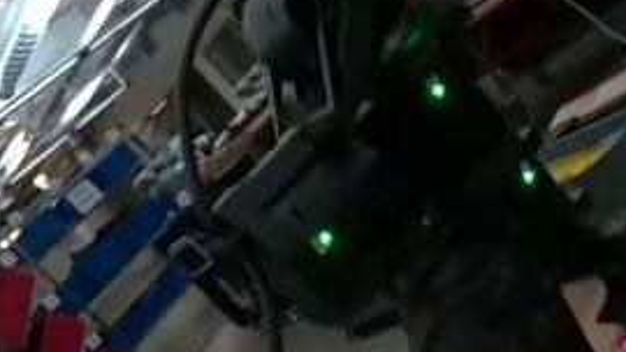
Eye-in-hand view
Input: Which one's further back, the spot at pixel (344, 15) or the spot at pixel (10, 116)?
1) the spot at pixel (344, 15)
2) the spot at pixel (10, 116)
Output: 2
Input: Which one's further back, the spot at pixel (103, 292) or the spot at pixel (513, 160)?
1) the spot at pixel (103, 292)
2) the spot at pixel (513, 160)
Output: 1
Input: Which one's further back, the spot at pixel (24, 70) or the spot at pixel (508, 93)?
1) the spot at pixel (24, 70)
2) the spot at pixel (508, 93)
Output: 1
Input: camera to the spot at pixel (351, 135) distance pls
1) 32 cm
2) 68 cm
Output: 1
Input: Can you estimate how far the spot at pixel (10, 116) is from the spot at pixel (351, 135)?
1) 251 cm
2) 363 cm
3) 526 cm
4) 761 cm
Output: 3
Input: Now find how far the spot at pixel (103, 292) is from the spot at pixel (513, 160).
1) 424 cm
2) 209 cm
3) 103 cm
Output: 1
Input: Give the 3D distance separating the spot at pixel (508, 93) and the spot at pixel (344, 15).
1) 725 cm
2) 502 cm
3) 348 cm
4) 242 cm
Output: 3
